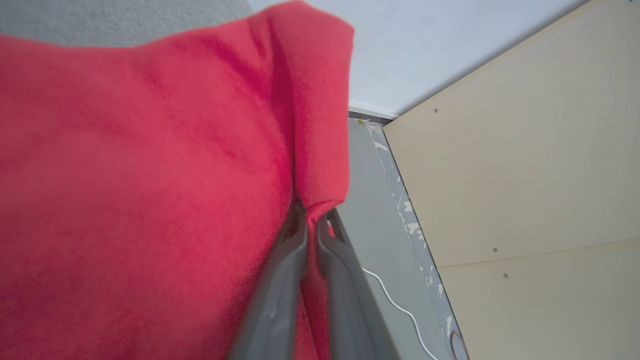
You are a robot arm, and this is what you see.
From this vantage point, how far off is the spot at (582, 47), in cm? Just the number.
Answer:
49.9
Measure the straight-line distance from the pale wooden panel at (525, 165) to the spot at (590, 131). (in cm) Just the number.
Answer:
13.8
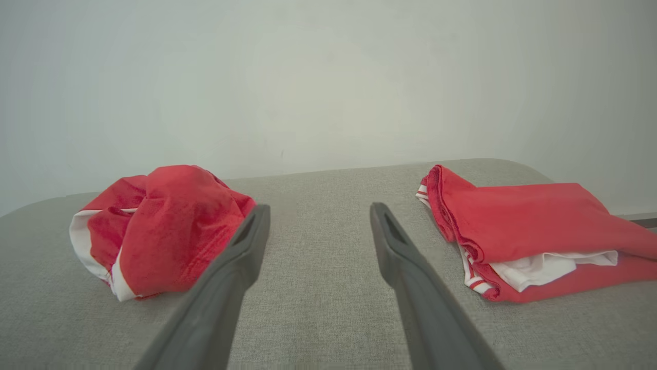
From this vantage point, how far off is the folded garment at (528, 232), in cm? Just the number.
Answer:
22.3
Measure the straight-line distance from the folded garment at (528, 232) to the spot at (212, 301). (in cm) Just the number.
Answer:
26.6
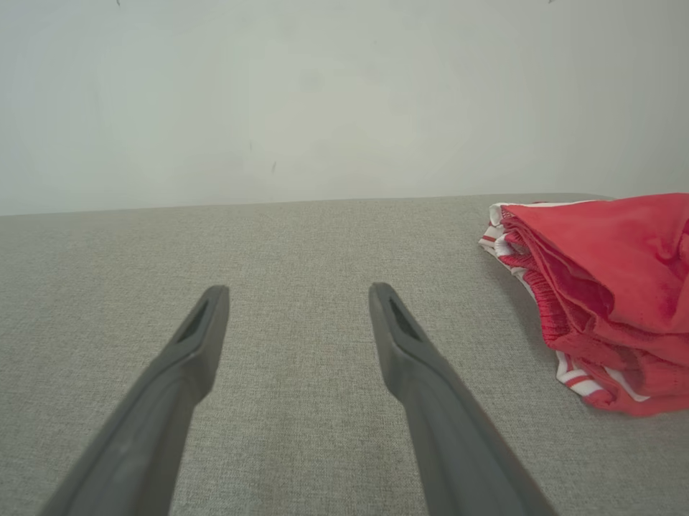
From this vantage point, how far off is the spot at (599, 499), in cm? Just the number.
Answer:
15.6
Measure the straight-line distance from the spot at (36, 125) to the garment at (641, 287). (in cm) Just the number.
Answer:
79.1
